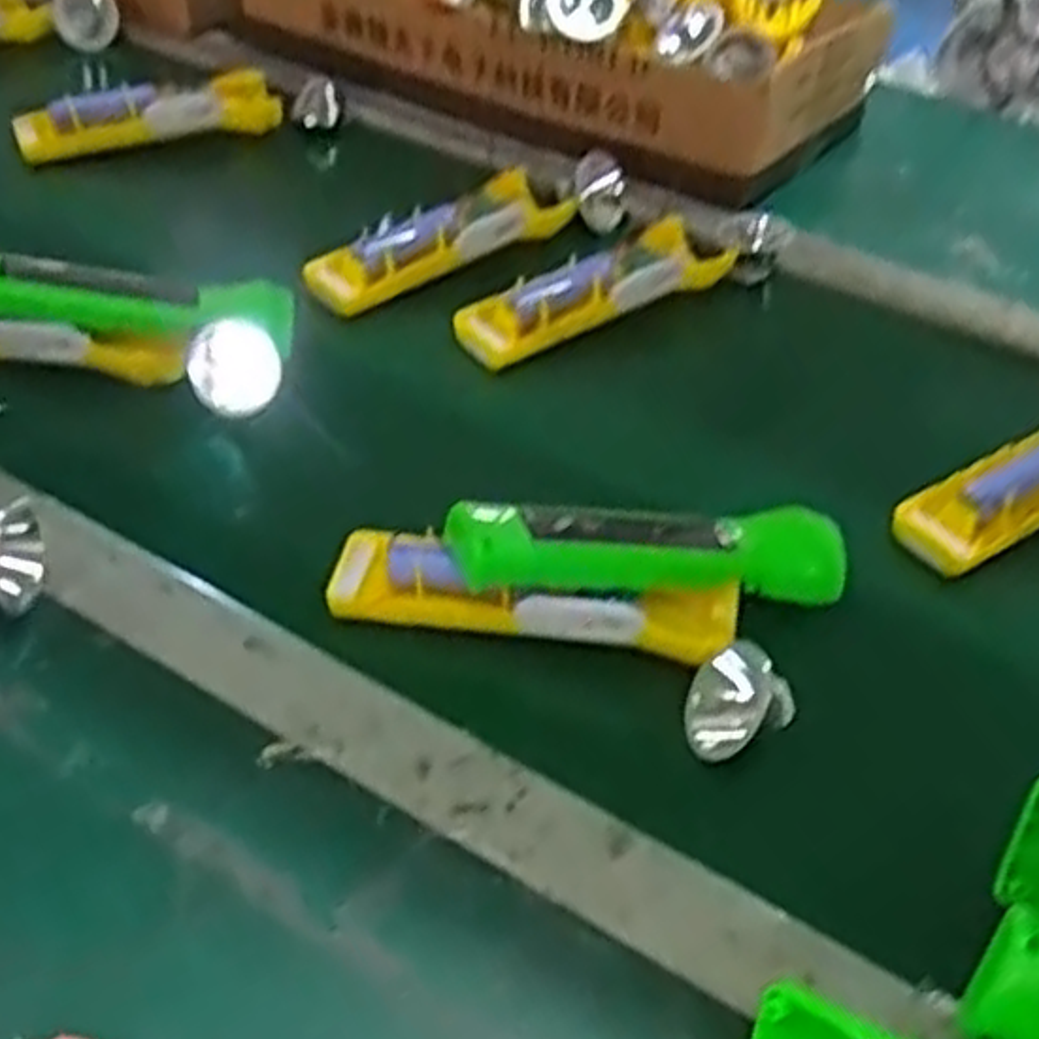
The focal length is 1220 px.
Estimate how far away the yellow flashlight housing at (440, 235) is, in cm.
69.5
